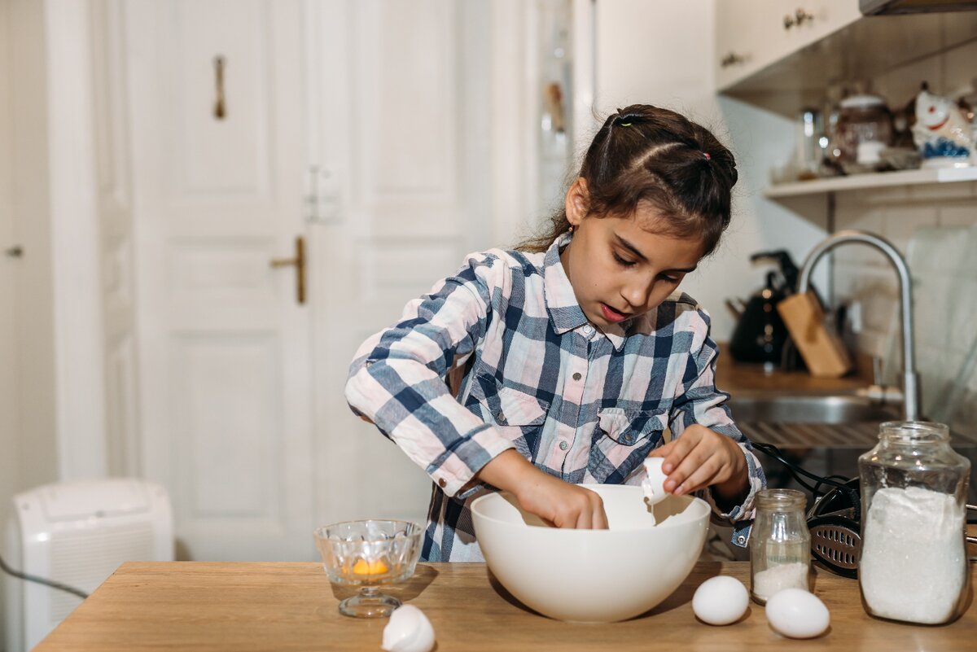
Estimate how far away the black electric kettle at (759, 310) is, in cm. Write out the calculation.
Edge pixels: (770, 250), (752, 364)
Actual size ≈ 28.7 cm
Size in the image = √((770 − 752)² + (364 − 250)²) = 115 px
Focal length ≈ 1050 px
Distance = focal length × actual size ÷ size in the image = 1050 × 28.7 ÷ 115 = 262.0 cm
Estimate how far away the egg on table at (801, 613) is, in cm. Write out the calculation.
Edge pixels: (765, 613), (829, 613)
Actual size ≈ 5.3 cm
Size in the image = 829 − 765 = 64 px
Distance = focal length × actual size ÷ size in the image = 1050 × 5.3 ÷ 64 = 87.0 cm
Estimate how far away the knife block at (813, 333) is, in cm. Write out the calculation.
Edge pixels: (791, 294), (836, 378)
Actual size ≈ 22.6 cm
Size in the image = √((836 − 791)² + (378 − 294)²) = 95 px
Distance = focal length × actual size ÷ size in the image = 1050 × 22.6 ÷ 95 = 249.8 cm
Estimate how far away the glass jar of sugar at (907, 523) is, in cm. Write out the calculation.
Edge pixels: (915, 421), (914, 624)
Actual size ≈ 17.3 cm
Size in the image = √((915 − 914)² + (624 − 421)²) = 203 px
Distance = focal length × actual size ÷ size in the image = 1050 × 17.3 ÷ 203 = 89.5 cm
